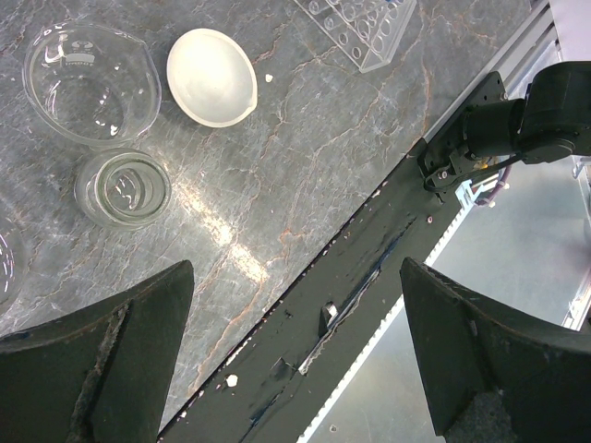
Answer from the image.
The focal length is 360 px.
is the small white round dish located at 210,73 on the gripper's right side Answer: no
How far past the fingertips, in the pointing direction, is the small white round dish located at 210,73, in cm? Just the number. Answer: 16.6
